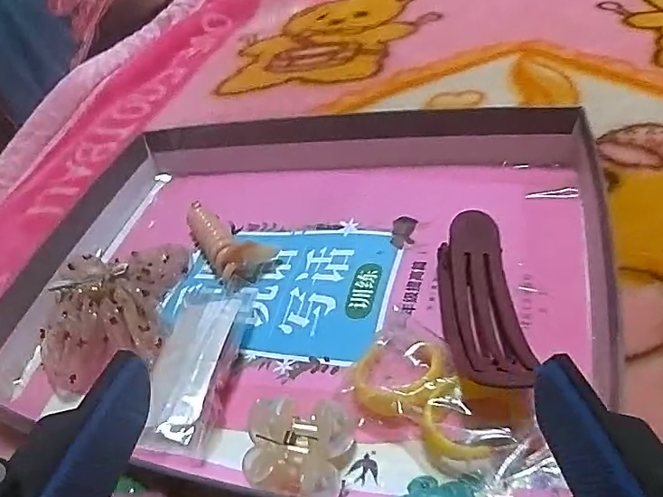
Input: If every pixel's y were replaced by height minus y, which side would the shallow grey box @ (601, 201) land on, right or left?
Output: right
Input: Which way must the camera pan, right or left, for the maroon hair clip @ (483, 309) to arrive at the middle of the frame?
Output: right
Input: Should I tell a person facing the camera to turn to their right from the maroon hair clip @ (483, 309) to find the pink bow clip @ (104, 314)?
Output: yes
